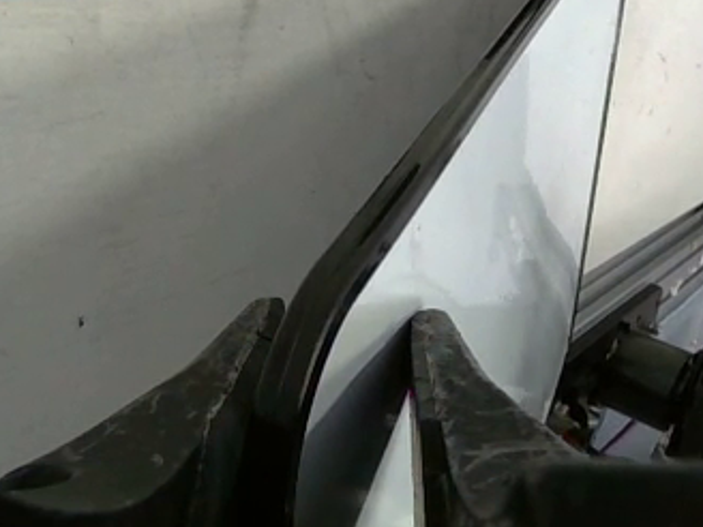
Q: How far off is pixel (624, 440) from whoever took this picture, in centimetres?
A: 65.3 cm.
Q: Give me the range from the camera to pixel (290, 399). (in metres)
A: 0.111 m.
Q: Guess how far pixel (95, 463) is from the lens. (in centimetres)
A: 8.1 cm.
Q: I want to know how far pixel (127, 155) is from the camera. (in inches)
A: 9.3 in.
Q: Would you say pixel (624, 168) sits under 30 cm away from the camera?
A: No.
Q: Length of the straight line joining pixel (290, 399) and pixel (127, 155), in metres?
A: 0.146 m.
